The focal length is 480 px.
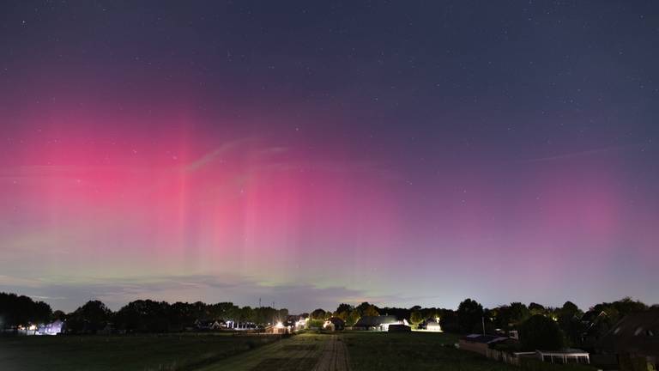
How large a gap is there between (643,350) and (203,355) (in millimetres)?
62422

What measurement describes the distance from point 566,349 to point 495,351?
9.53 m

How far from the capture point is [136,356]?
7594cm

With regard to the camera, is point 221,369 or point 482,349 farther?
point 482,349

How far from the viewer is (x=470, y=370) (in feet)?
181

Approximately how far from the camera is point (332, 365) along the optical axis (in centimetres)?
5766

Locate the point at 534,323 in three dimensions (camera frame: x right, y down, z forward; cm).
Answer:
(3082, 2074, 7231)

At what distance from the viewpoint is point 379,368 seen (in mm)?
54031

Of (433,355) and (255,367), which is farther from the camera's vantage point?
(433,355)

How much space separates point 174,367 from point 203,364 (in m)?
6.95

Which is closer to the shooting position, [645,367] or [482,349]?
[645,367]

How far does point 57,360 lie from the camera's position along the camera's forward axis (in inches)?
2788

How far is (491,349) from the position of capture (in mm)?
76312

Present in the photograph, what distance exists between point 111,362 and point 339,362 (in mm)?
31768

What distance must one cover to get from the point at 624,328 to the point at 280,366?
5672 cm

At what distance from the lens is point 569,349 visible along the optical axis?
219 feet

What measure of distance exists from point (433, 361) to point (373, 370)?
14.7 meters

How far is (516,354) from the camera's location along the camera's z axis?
64.2 meters

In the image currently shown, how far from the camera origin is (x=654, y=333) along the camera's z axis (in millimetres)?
68188

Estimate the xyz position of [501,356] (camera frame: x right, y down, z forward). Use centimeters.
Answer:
(2365, 2353, 6600)

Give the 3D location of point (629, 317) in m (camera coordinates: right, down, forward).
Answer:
(49.85, 21.89, 79.81)
